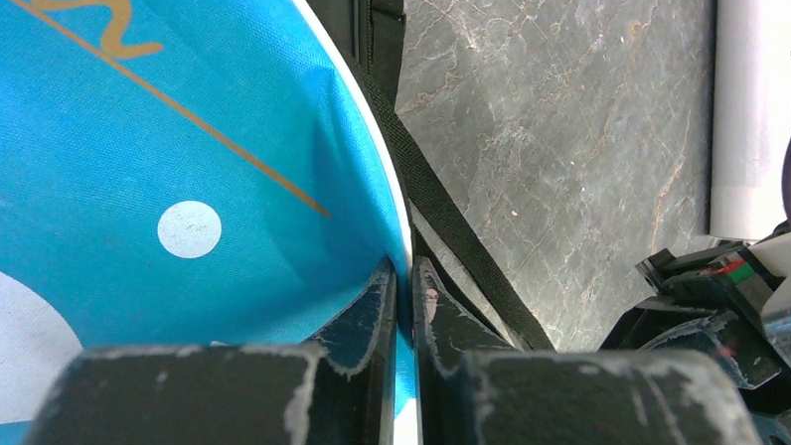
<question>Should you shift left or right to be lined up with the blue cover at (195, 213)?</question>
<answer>Measured against the claw, the blue cover at (195, 213) lies left.</answer>
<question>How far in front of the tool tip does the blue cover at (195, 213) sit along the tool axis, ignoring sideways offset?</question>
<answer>For the fingertips to be even with the blue cover at (195, 213), the arm must advance 2.0 centimeters.</answer>
